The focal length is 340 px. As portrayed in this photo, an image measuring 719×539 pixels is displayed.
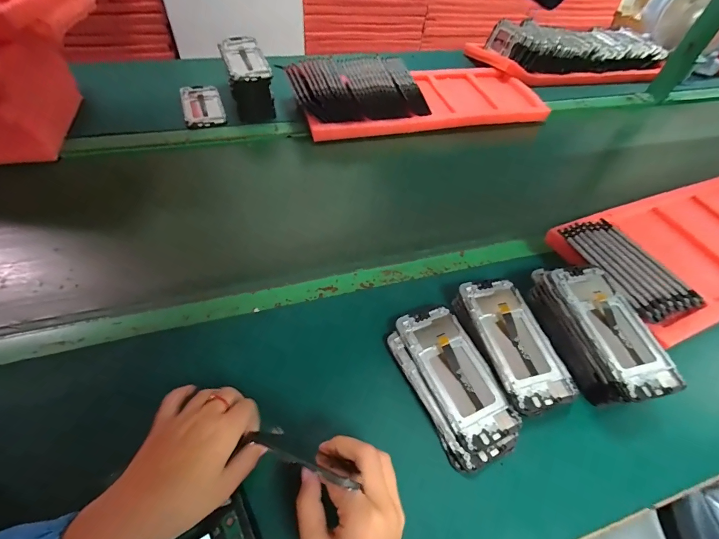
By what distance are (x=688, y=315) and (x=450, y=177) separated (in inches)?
18.73

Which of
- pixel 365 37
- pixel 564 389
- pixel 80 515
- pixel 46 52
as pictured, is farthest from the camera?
pixel 365 37

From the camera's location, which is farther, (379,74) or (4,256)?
(379,74)

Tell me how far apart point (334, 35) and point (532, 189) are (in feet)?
4.369

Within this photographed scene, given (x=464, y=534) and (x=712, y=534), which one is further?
(x=712, y=534)

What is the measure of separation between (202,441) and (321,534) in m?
0.111

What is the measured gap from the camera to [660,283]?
42.7 centimetres

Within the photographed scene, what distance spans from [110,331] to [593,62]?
1.217 metres

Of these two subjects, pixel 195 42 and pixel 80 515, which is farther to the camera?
pixel 195 42

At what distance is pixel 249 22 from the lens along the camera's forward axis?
5.130 feet

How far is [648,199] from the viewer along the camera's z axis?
0.599m

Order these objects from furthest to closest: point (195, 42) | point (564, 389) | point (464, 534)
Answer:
point (195, 42) > point (464, 534) > point (564, 389)

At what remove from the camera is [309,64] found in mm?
698

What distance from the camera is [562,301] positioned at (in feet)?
1.330

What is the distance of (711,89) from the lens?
3.385 ft

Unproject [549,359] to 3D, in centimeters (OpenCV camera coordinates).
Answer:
(21.7, 10.4, 38.8)

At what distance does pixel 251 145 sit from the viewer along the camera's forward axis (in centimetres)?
66.7

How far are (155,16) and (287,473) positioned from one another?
65.81 inches

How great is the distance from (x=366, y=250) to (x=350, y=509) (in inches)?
23.79

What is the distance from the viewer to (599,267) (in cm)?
43.5

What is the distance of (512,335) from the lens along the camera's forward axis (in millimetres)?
396

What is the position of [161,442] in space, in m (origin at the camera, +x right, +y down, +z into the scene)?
(-0.149, 0.130, 0.255)

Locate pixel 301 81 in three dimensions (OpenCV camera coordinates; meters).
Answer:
(-0.111, -0.360, 0.648)
